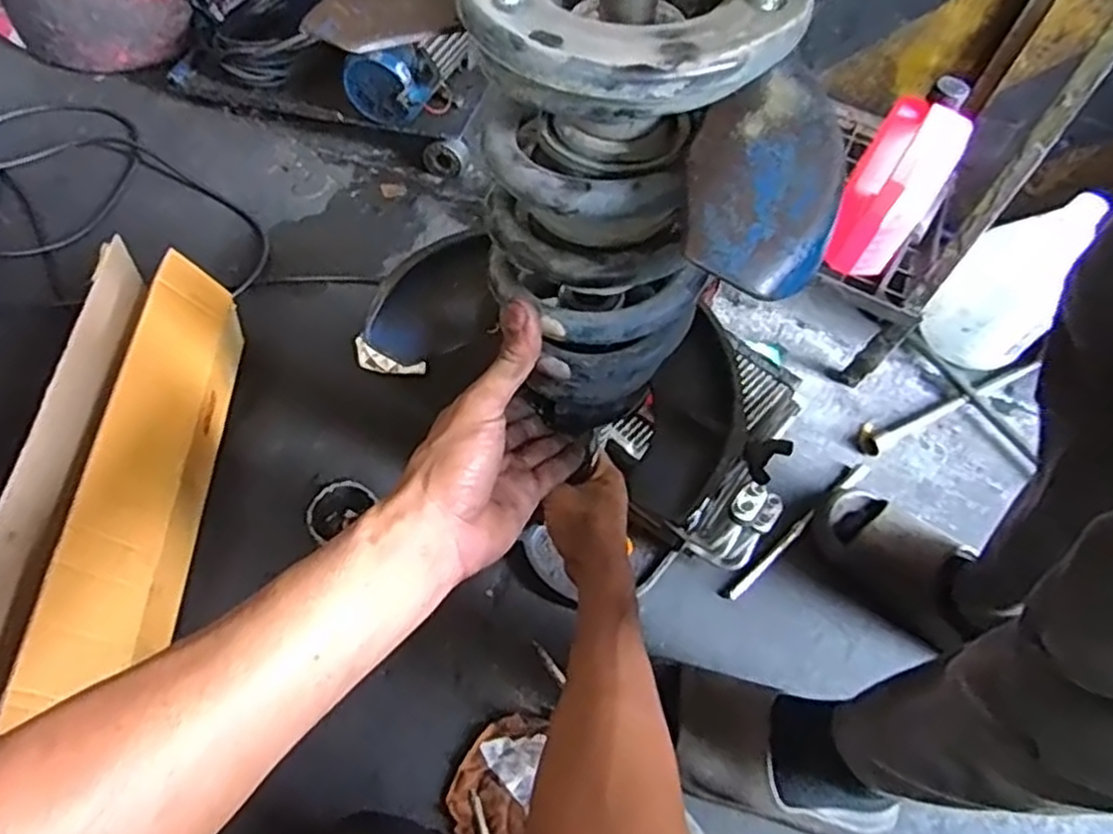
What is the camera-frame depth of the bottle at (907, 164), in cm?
94.2
